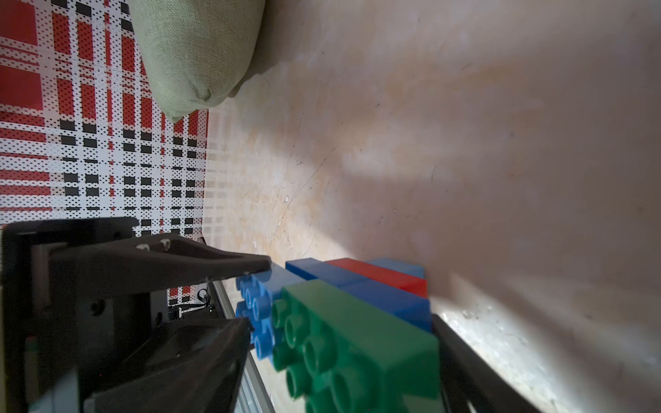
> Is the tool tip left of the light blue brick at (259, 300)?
No.
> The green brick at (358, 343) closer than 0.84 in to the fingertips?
No.
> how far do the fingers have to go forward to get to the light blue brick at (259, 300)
0.4 in.
